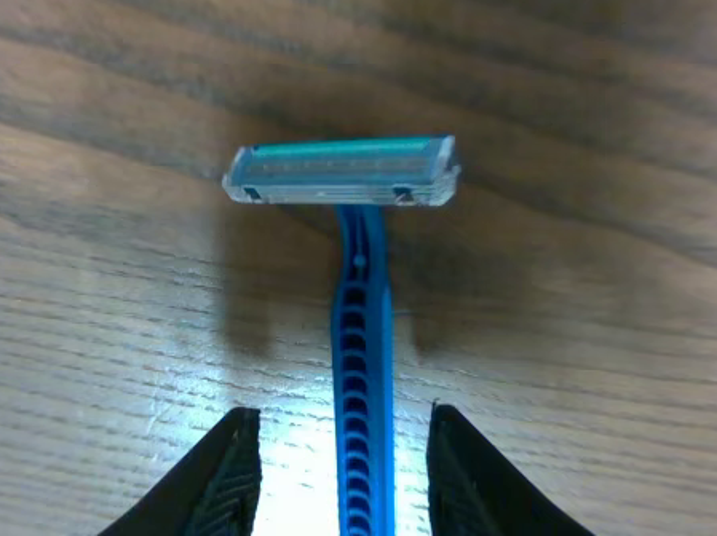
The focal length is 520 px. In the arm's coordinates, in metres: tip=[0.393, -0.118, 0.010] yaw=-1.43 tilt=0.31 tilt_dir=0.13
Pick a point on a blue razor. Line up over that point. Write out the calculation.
Blue razor: at (364, 174)
Where the gripper would land: (326, 397)
Error right in the picture ≈ 0.007 m
Error up in the picture ≈ 0.047 m
Picture right, in the arm's axes = (cos(yaw), sin(yaw)) = (cos(-1.43), sin(-1.43)) = (0.140, -0.990)
Picture up, in the arm's axes = (-sin(yaw), cos(yaw)) = (0.990, 0.140)
Move = error right * picture right + error up * picture up = 0.007 * (0.140, -0.990) + 0.047 * (0.990, 0.140) = (0.048, 0.000) m
Goal = tip + move = (0.393, -0.118) + (0.048, 0.000) = (0.441, -0.118) m
Distance to move = sqrt(0.048^2 + 0.000^2) = 0.048 m
Already lined up (within 0.02 m)? 0.048 >= 0.02, so no
